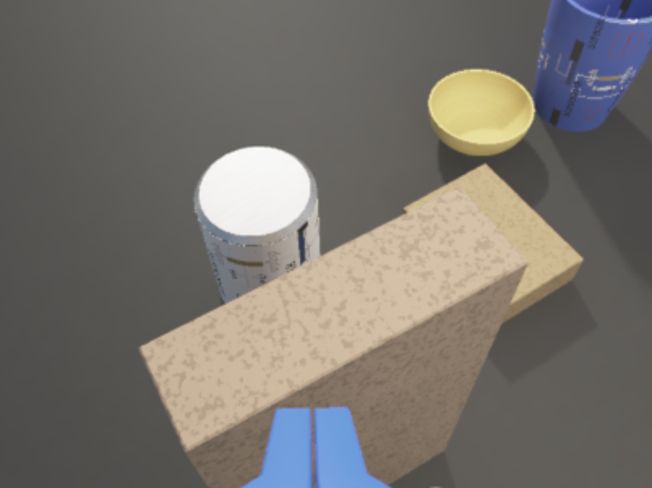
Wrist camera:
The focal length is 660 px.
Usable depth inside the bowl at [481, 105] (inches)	1.2
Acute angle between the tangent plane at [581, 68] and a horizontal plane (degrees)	86
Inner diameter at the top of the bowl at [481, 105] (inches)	3.1
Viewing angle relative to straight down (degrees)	33
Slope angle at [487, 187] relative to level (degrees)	0
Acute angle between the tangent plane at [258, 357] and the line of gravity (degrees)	90
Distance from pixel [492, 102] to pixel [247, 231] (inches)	11.3
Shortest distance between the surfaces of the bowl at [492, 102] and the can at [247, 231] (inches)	5.4
